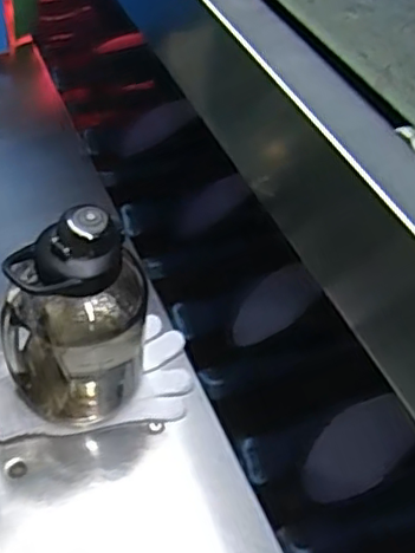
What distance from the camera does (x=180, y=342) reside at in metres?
0.790

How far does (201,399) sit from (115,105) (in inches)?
24.20

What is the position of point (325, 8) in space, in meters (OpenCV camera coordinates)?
(0.087, -0.195, 0.507)

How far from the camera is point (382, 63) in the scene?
461 mm

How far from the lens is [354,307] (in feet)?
2.598

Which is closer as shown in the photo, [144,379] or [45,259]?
[45,259]

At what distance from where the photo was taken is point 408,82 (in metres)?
0.448

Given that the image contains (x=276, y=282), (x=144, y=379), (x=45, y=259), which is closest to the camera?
(x=45, y=259)

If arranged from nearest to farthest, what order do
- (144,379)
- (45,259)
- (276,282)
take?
(45,259), (144,379), (276,282)

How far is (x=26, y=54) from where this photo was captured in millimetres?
1113

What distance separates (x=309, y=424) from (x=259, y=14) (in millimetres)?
456

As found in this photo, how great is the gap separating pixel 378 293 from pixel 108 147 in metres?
0.469

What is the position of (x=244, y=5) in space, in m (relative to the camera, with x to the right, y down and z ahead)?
(0.026, -0.190, 0.483)

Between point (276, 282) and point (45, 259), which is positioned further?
point (276, 282)

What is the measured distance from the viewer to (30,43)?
1.115 meters

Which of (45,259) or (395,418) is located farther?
(395,418)

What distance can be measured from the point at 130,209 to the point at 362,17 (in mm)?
530

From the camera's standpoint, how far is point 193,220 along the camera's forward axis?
3.187 feet

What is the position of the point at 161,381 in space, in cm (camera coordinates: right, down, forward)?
(-4.9, 10.6, 75.7)

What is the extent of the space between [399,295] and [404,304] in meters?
0.010

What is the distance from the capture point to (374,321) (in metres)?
0.783

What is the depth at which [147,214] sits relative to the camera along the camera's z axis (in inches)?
38.75
